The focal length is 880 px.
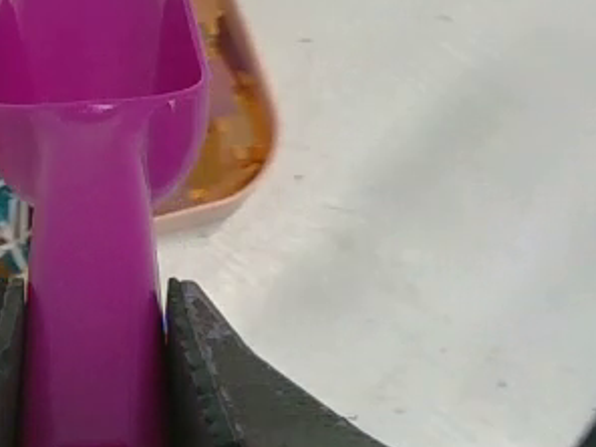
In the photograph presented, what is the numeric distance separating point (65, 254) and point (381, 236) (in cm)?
31.1

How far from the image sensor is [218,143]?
408mm

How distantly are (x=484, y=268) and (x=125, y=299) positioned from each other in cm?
33.3

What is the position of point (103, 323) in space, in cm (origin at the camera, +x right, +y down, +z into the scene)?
(-2.9, 1.5, 12.7)

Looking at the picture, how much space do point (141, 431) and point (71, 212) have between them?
4.6cm

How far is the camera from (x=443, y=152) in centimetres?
45.5

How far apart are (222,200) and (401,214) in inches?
3.70

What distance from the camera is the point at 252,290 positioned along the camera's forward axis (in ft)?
1.38

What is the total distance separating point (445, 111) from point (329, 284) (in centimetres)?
10.8

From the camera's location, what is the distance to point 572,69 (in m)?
0.48

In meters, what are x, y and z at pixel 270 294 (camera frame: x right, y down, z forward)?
(-0.014, 0.034, 0.421)

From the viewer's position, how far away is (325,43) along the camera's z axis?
457mm

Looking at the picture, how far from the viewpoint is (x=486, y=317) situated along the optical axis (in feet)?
1.44

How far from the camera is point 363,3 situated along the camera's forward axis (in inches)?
18.34

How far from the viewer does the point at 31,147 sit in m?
0.16

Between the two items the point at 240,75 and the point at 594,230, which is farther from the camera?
the point at 594,230

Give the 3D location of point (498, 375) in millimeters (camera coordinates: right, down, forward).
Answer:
(89, 70, 434)

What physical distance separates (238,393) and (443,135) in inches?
14.75

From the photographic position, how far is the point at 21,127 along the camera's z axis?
0.16 meters
